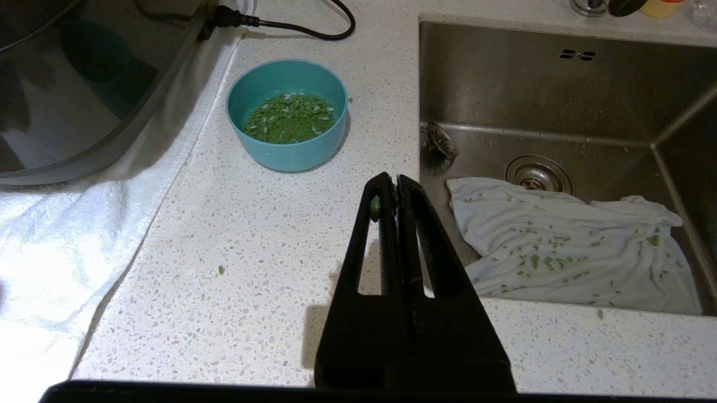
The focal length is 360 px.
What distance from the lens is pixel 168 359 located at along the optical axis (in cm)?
24.9

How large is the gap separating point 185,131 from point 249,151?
0.079 m

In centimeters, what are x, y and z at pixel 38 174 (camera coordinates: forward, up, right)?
(25.2, 1.9, -22.5)

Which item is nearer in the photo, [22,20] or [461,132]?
[22,20]

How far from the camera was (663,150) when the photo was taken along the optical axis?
1.869ft

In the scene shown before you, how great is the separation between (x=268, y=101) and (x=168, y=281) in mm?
188

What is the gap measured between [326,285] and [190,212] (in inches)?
5.25

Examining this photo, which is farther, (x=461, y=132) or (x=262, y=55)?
(x=461, y=132)

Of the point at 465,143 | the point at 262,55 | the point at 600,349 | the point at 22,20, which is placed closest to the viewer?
the point at 22,20

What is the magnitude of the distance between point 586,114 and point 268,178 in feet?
1.664

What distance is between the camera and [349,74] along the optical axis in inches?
15.78

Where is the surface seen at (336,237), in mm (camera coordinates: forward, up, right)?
(302, -29, -19)

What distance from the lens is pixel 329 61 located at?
1.346 feet

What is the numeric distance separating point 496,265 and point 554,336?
19.3cm

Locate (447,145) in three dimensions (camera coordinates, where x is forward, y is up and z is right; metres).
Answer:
(0.571, 0.090, 0.140)

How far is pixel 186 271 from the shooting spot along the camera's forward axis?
0.281m

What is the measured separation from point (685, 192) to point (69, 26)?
73.4cm

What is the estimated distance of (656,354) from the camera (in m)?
0.270

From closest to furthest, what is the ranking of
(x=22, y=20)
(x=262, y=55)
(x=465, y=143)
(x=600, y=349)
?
(x=22, y=20), (x=600, y=349), (x=262, y=55), (x=465, y=143)

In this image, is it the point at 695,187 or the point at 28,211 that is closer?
the point at 28,211

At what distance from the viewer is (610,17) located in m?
0.482

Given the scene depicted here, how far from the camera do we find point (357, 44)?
1.396ft

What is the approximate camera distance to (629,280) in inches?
18.73
